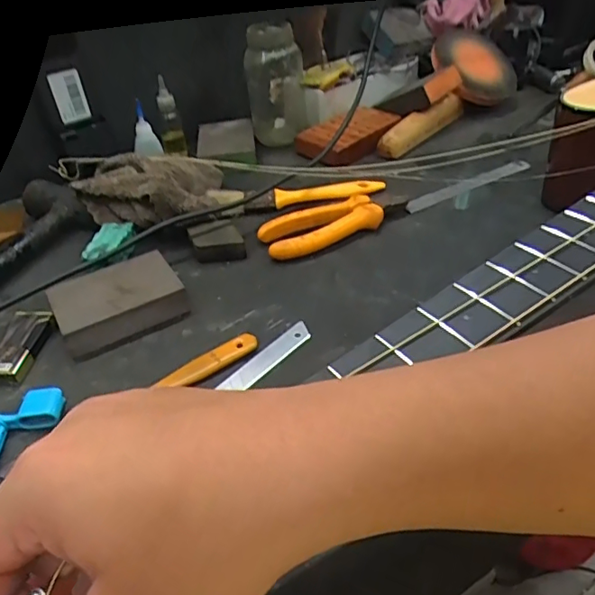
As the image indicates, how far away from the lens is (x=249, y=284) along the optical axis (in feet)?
1.581

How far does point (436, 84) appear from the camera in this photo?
709 mm

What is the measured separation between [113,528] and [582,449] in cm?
16.1

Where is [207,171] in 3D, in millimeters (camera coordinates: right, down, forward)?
(-100, -140, 607)

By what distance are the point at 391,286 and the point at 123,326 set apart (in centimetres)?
22.1

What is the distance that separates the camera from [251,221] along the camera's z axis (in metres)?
0.574

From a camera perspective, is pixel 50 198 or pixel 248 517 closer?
pixel 248 517

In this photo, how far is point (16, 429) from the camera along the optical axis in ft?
1.211

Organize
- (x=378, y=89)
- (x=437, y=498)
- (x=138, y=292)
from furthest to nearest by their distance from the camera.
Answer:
(x=378, y=89) → (x=138, y=292) → (x=437, y=498)

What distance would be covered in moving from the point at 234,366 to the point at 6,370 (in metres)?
0.168

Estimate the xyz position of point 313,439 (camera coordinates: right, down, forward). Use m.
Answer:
(0.005, 0.047, 0.183)

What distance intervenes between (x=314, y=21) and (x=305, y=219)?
0.339 m

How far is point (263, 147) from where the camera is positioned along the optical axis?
698mm

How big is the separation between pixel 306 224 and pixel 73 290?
22.1cm

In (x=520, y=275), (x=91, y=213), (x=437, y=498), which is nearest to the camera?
(x=437, y=498)

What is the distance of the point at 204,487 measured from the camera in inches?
6.80

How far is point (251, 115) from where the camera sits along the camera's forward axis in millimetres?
695

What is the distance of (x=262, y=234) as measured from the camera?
0.539 m

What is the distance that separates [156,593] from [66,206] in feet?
1.545

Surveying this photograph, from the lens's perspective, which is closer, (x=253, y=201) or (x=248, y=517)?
(x=248, y=517)

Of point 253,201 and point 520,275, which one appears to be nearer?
point 520,275

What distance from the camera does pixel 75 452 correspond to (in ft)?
0.582

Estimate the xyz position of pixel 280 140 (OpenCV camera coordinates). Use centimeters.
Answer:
(-2.1, -20.0, 69.5)
